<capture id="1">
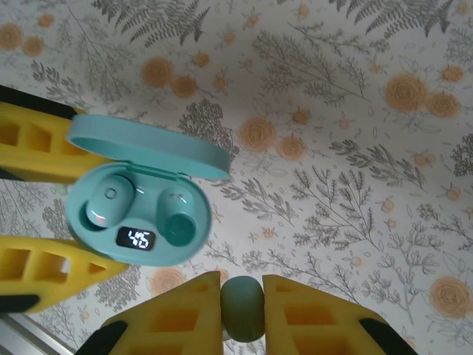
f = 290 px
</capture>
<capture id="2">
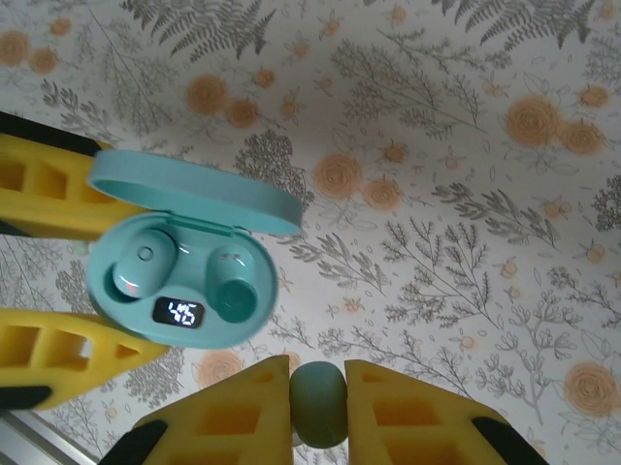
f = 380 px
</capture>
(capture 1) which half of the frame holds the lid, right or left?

left

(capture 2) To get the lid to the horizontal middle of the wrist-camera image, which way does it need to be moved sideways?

right

